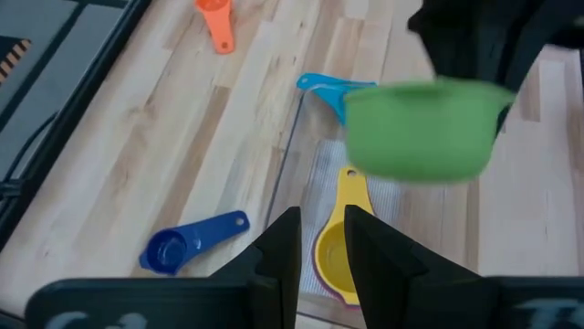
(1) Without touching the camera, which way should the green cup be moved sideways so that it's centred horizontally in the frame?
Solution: left
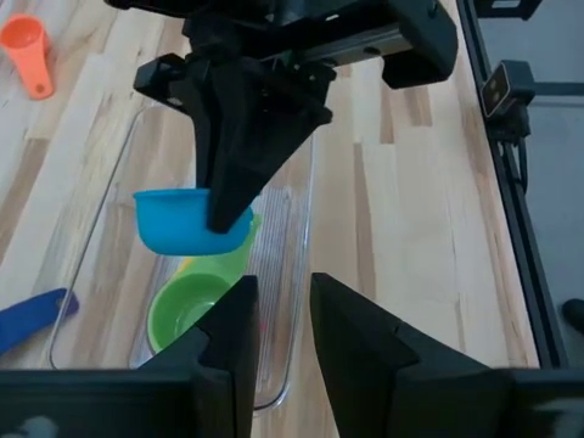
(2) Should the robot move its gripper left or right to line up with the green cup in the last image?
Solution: left
